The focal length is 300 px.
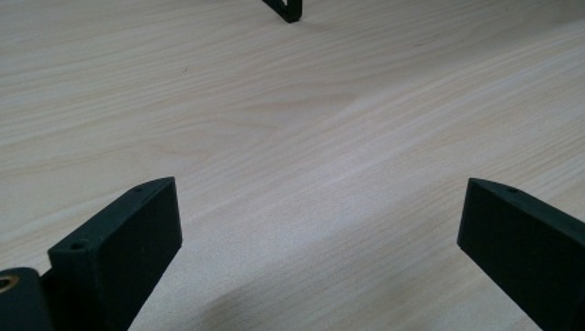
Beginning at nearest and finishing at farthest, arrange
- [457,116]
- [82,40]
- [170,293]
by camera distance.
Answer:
[170,293], [457,116], [82,40]

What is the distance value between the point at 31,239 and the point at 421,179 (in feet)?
0.68

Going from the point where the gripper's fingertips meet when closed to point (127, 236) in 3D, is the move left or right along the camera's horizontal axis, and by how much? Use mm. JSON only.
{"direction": "left", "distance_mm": 49}

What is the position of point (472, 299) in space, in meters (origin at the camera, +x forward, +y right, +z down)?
(0.130, 0.078, 0.059)

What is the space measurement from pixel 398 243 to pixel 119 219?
0.12 meters

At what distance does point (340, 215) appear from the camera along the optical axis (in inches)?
6.18

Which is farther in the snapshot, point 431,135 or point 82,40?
point 82,40

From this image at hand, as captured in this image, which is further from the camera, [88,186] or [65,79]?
[65,79]

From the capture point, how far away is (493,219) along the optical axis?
0.08 metres

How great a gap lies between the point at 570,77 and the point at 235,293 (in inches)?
11.52

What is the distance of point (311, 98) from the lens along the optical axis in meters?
0.22

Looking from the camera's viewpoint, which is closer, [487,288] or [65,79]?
[487,288]

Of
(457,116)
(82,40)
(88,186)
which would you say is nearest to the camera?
(88,186)

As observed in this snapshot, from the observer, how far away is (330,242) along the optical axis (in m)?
0.15

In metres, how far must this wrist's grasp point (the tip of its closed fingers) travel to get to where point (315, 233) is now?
0.04

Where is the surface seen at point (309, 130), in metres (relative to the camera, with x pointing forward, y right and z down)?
(0.198, 0.011, -0.023)

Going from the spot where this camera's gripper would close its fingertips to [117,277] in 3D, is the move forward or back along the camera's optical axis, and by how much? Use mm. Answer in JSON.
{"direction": "back", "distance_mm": 46}

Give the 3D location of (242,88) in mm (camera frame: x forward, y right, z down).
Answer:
(226, -38, -58)

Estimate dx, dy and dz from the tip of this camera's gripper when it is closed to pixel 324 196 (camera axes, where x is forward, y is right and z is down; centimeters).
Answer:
(5.1, 0.8, 0.9)

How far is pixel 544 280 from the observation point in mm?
68

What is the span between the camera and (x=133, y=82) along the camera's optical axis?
23.3cm

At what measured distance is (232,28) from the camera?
11.15 inches

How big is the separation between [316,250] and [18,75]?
0.897 feet

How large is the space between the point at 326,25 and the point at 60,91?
0.760 feet

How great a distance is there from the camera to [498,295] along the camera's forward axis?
5.13 inches

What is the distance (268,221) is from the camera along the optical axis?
0.509 feet

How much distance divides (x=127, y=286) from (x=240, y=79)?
18.7cm
